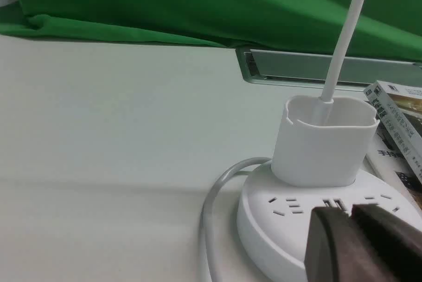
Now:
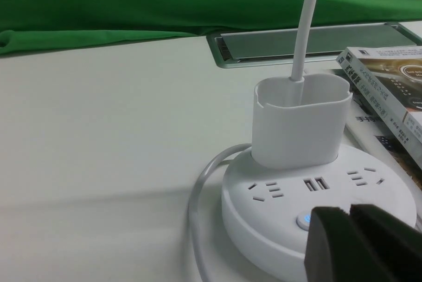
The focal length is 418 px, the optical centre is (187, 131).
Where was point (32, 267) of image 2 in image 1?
[43, 244]
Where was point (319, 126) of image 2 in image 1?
[347, 149]
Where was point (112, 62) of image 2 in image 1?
[141, 60]
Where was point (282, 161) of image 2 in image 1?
[304, 179]
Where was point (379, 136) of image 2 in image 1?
[399, 173]
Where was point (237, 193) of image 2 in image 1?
[256, 203]
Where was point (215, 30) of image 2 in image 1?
[245, 45]
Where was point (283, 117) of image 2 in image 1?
[312, 135]
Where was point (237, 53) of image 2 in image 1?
[265, 70]
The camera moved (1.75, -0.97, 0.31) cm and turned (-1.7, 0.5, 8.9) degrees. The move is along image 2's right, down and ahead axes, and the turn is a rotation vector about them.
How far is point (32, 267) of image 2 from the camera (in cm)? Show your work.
In image 1: (43, 244)
Lens distortion: small
With the camera's turn undone = (43, 244) rotated by (1.7, -0.5, -8.9) degrees = (58, 252)
Shift in x = 58 - 32 = 26 px
Pixels from centre = 58 - 187 = -129 px
Depth = (focal length * move right - pixels from centre * move ahead) / shift = (418 * 1.75 - (-129) * 0.31) / 26 = (731.5 - (-39.99)) / 26 = 771.49 / 26 = 29.7 cm
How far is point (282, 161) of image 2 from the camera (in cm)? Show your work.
In image 1: (304, 179)
Lens distortion: small
With the camera's turn undone = (304, 179) rotated by (1.7, -0.5, -8.9) degrees = (305, 148)
Shift in x = 305 - 282 = 23 px
Pixels from centre = 305 - 187 = 118 px
Depth = (focal length * move right - pixels from centre * move ahead) / shift = (418 * 1.75 - 118 * 0.31) / 23 = (731.5 - 36.58) / 23 = 694.92 / 23 = 30.2 cm
